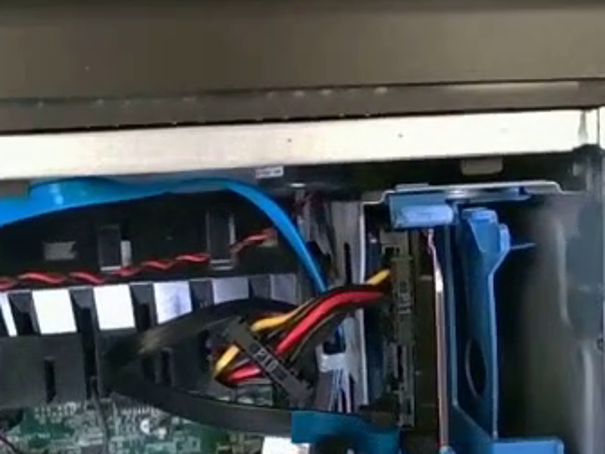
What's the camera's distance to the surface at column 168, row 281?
That's 9.7 inches.
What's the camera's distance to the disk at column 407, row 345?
That's 8.0 inches.
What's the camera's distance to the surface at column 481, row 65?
That's 7.2 inches.
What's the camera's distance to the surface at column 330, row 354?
That's 10.0 inches.
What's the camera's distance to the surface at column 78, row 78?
That's 6.9 inches.
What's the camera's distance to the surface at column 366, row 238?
That's 8.3 inches.
